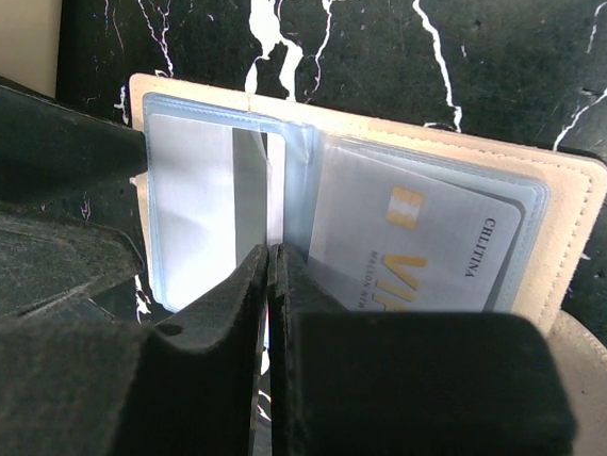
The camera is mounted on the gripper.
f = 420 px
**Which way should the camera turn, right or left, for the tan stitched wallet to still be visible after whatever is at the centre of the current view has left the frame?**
right

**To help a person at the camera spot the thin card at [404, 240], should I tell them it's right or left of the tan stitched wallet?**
left

